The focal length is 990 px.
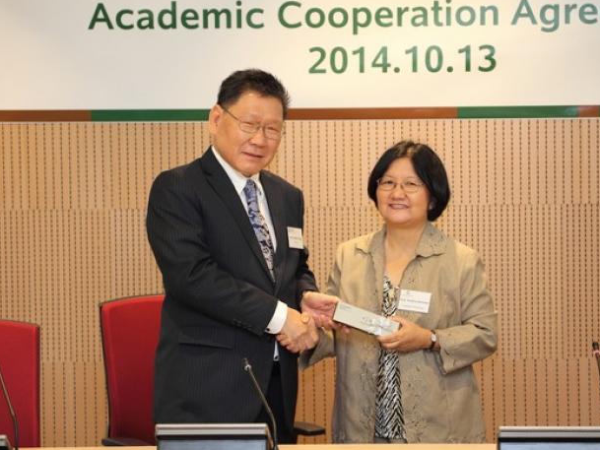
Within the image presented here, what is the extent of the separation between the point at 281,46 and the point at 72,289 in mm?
1838

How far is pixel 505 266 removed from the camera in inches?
220

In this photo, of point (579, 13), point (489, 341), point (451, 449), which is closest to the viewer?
point (451, 449)

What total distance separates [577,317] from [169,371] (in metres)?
2.74

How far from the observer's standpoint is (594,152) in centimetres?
550

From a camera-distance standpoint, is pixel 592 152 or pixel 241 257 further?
pixel 592 152

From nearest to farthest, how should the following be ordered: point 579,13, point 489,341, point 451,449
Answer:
point 451,449, point 489,341, point 579,13

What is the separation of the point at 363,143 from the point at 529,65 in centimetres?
101

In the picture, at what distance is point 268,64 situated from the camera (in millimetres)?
5494

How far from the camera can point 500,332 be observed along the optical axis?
565 centimetres

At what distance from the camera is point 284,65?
18.0 ft

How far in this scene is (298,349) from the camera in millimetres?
3767

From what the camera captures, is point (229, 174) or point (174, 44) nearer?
point (229, 174)

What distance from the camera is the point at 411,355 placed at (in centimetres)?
401

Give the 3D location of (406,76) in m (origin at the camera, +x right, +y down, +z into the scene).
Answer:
(0.59, -0.82, 5.48)

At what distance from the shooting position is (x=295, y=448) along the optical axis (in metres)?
3.46

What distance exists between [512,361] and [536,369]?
0.46 ft

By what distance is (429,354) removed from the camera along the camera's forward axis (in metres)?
4.02

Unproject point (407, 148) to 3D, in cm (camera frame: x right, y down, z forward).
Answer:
(45, -33, 420)

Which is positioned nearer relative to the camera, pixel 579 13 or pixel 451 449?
pixel 451 449

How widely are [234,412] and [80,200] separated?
2372mm

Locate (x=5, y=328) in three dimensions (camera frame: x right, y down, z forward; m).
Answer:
(-1.18, 0.41, 3.99)

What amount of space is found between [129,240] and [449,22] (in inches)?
86.0
